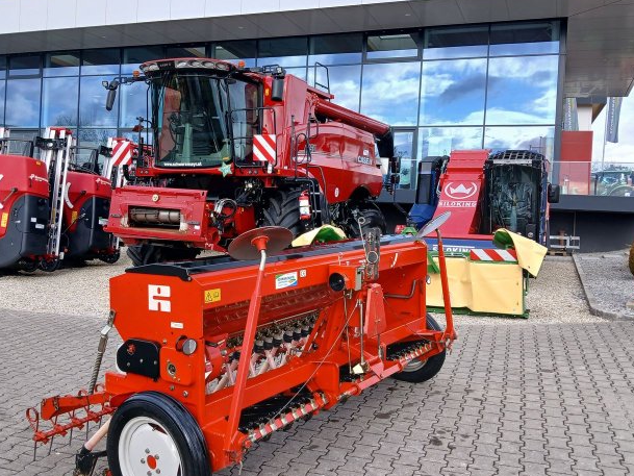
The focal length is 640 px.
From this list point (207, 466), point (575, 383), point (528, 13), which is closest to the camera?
point (207, 466)

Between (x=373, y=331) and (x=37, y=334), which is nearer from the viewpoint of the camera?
(x=373, y=331)

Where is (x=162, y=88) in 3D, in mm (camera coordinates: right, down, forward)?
(-2233, -2173, 9077)

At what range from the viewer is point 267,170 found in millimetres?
8911

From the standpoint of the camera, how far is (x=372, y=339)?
4221 mm

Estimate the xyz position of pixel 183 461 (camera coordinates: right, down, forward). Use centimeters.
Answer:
(-60, 100, 286)

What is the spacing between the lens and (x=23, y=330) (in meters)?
7.03

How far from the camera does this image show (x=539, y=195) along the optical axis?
12.0m

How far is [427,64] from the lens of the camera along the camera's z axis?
18360mm

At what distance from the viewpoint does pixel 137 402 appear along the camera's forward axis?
2997mm

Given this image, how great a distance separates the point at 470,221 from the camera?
35.9 ft

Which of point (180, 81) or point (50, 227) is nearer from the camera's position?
point (180, 81)

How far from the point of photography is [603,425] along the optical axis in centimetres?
463

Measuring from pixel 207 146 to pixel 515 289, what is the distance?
4.65 metres

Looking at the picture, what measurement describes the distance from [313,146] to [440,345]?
212 inches

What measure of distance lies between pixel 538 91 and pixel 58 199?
12.8 m

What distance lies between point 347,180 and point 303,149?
77.9 inches

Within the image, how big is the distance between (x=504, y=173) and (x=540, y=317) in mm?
4299

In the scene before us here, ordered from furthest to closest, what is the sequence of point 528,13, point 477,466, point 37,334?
point 528,13 > point 37,334 > point 477,466

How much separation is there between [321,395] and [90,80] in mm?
20742

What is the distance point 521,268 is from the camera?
8.34 meters

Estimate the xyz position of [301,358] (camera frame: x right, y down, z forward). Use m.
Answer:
(-0.10, 0.76, 4.04)

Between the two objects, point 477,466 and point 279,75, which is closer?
point 477,466
